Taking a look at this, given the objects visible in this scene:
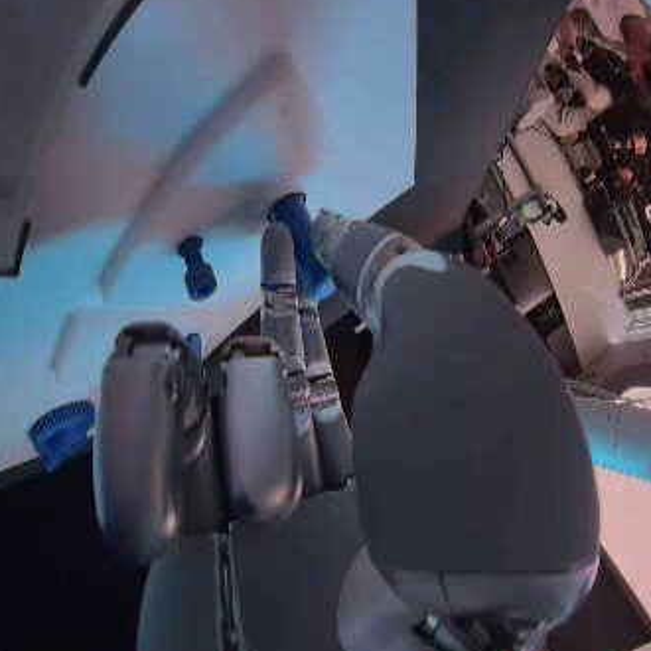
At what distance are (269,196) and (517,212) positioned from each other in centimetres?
144.2

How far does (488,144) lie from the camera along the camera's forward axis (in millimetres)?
216

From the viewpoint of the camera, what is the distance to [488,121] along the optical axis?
0.173 metres

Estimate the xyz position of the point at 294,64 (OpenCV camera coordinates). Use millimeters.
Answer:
(-13, -70, 73)

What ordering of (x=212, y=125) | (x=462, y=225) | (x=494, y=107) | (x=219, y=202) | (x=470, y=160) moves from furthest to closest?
(x=462, y=225), (x=470, y=160), (x=494, y=107), (x=219, y=202), (x=212, y=125)

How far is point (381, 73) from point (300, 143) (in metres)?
0.043

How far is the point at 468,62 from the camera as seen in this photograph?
0.338ft

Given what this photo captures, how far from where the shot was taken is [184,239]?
0.108 metres

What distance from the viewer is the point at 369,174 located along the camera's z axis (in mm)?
162

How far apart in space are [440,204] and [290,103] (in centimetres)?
27.8

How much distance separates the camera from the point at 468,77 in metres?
0.116

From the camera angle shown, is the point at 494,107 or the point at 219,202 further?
the point at 494,107

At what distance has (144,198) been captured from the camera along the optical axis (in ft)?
0.261

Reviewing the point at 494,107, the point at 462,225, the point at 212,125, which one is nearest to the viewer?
the point at 212,125

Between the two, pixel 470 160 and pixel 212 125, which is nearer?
pixel 212 125

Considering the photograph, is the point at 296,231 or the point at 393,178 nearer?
the point at 296,231

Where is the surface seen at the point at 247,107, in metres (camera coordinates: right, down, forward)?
(-0.028, -0.059, 0.077)

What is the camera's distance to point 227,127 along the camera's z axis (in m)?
0.078

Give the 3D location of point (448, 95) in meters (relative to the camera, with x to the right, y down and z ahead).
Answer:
(0.070, -0.113, 0.125)

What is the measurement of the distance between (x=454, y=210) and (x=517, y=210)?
3.514 feet

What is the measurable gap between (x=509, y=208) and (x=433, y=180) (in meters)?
1.193

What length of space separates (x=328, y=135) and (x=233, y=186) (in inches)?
1.84

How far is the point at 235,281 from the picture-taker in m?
0.174
